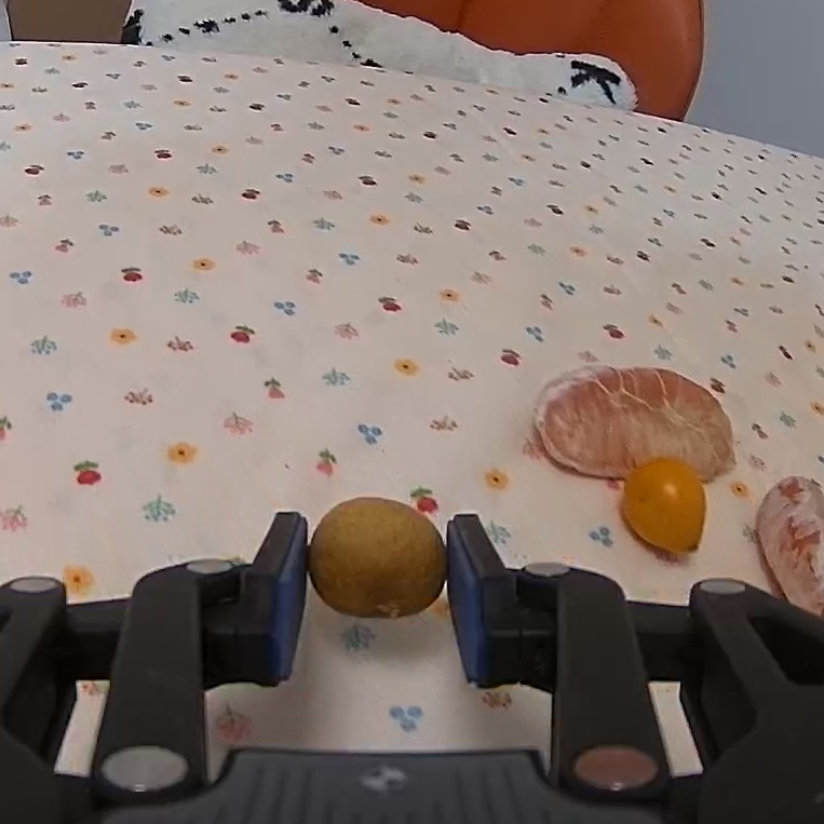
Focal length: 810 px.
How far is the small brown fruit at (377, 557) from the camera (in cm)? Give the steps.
Real size: about 2.4 cm
Edges: (377, 497), (377, 619)
Size in the image = 619 - 497 = 122 px
Depth = focal length * real size / size in the image = 810 * 2.4 / 122 = 15.9 cm
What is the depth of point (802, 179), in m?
0.517
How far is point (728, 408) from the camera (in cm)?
28.1
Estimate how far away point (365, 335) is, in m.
0.265
